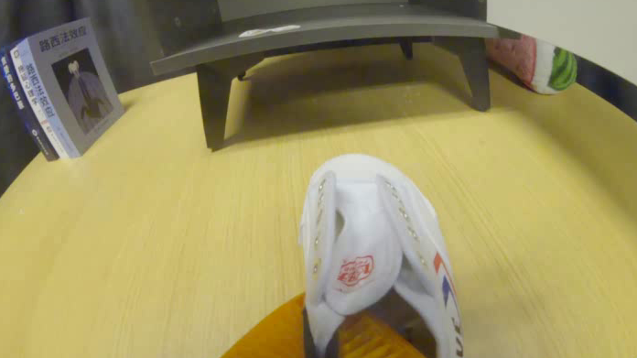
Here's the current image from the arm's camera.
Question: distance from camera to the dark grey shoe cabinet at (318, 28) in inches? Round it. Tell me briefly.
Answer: Around 9 in.

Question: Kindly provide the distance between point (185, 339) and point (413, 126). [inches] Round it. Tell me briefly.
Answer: Just about 13 in.

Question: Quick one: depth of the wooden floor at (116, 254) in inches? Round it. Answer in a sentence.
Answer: It's 9 in away.

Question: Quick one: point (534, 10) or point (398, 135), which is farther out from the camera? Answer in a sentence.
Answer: It's point (398, 135).

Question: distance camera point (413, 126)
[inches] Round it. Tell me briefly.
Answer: 13 in or so.

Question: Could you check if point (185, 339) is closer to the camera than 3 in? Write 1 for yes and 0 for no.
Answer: 0

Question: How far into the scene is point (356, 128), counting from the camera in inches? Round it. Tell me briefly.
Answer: 13 in.

